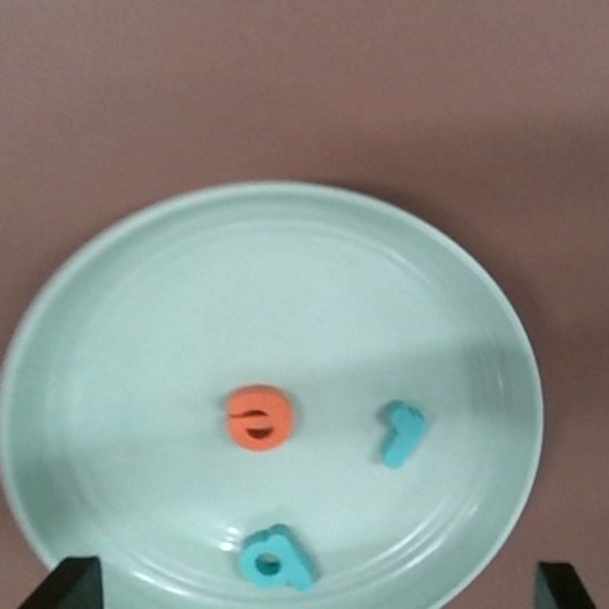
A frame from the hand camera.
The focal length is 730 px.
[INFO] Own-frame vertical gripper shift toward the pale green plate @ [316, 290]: up
